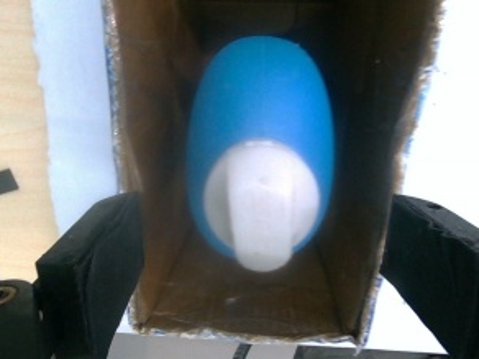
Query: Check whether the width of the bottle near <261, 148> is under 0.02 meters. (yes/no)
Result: No
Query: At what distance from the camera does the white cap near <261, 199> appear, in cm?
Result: 9.3
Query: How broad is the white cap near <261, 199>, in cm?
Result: 3.2
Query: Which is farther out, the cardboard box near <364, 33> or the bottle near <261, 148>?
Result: cardboard box
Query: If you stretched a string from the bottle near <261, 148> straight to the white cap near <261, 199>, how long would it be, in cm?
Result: 1.4
